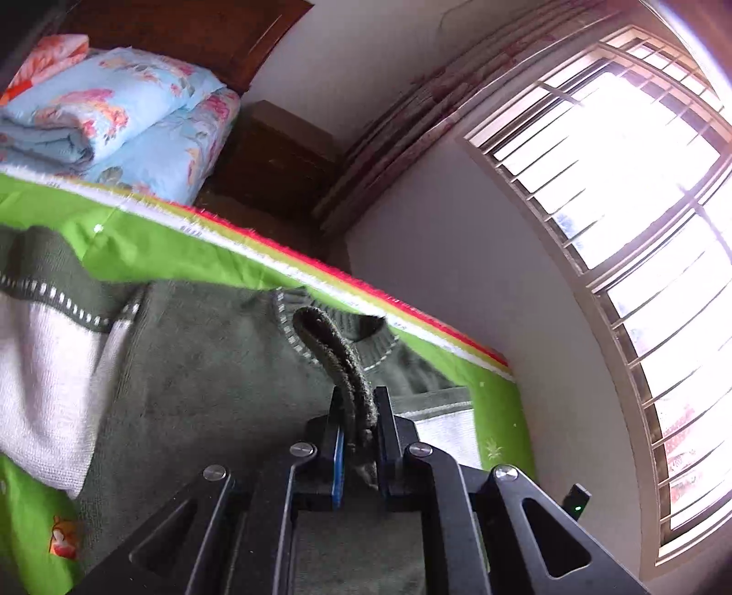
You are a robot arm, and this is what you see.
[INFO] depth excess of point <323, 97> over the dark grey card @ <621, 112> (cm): Not visible.
[INFO] can see the wooden nightstand: Yes.
